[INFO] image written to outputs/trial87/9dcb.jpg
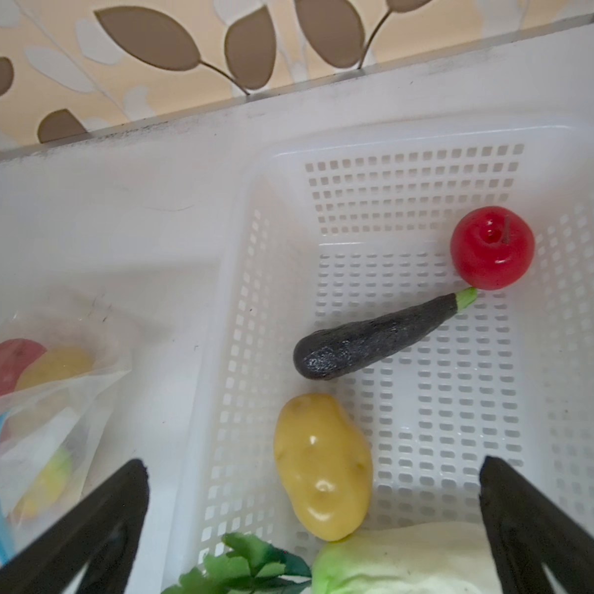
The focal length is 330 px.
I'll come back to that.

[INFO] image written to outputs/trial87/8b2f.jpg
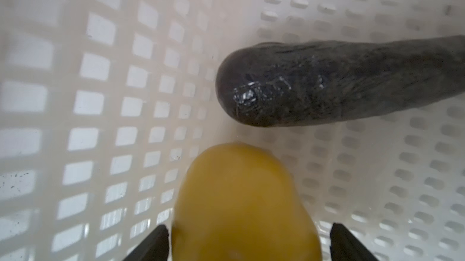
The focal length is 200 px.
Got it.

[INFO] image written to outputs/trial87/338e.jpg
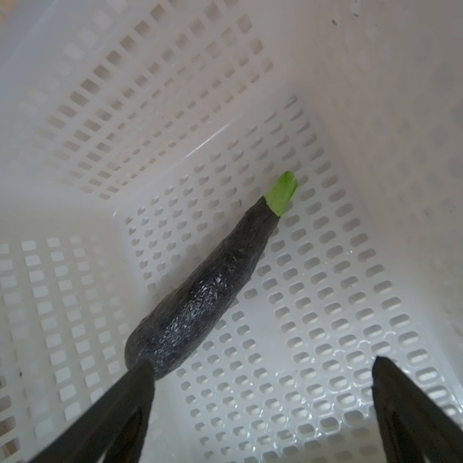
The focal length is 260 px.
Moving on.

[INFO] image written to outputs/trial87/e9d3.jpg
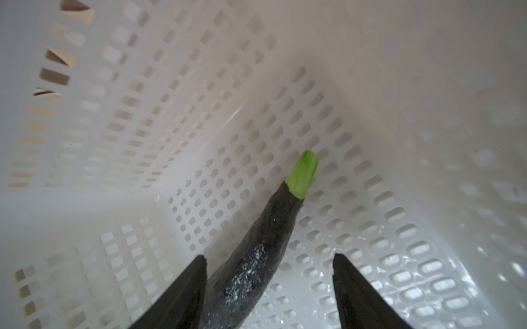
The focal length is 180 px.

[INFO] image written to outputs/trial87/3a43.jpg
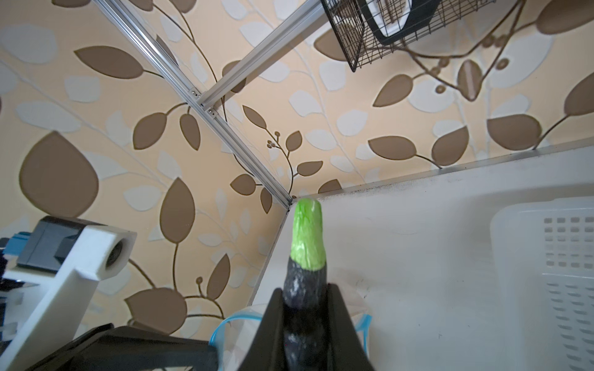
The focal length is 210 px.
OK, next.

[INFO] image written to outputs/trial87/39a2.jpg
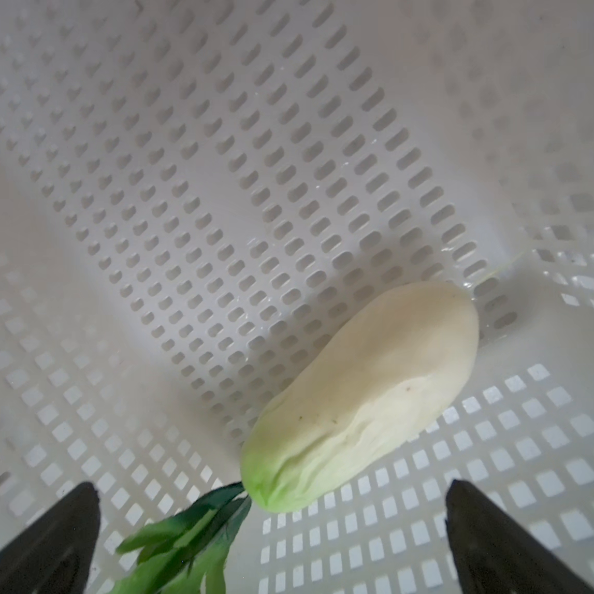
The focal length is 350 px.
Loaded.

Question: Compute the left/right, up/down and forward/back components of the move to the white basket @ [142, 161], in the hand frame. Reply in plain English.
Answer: The fingertips need to go 6.6 cm to the left, 6.7 cm up and 13.1 cm forward.

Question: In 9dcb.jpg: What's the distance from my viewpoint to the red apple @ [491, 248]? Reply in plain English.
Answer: Approximately 25.3 cm.

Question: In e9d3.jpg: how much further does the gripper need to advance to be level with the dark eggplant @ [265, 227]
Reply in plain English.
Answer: 2.2 cm.

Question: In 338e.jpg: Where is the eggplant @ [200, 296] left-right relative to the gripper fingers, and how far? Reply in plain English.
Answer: I'd say 3.7 cm to the left.

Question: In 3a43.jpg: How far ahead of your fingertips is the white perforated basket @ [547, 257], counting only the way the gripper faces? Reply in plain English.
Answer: 13.5 cm more.

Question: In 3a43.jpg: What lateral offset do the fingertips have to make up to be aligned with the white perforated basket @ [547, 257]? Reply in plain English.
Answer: Approximately 31.8 cm to the right.

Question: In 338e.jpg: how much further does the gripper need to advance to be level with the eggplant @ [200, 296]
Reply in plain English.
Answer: It's 6.2 cm.

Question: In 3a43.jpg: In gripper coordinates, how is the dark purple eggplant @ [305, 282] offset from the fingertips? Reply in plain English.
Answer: To get to the dark purple eggplant @ [305, 282]: 0.1 cm to the right, 1.8 cm up and 0.6 cm back.

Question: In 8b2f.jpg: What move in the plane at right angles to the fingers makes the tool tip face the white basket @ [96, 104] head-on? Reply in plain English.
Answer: Move 4.7 cm to the left and 6.4 cm up.

